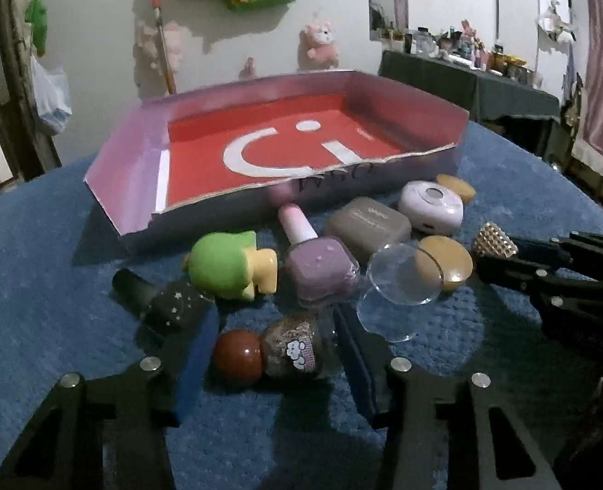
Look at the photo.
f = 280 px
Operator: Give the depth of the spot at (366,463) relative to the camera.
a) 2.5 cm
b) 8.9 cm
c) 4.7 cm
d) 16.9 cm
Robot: b
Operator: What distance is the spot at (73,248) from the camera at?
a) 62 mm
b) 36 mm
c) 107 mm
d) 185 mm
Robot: d
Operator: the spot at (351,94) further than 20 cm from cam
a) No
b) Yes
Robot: b
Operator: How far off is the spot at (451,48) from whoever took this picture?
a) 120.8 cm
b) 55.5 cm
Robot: a
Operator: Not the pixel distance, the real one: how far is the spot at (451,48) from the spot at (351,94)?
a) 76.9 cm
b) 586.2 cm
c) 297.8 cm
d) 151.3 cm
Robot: d
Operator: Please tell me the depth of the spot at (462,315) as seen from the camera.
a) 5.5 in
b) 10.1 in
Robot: a
